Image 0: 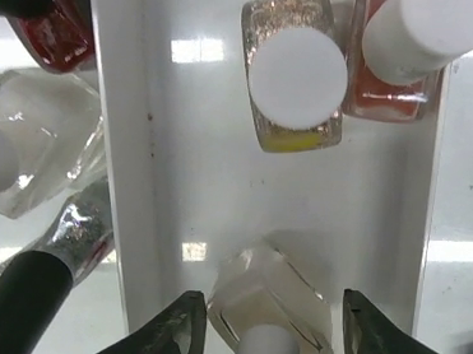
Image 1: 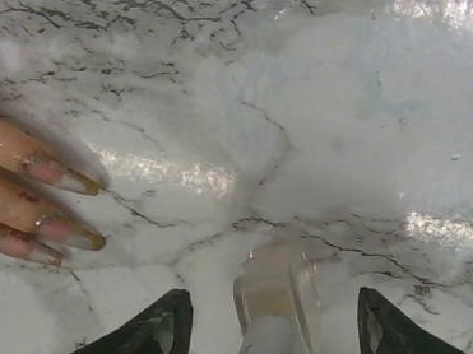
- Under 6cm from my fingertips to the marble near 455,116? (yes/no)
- No.
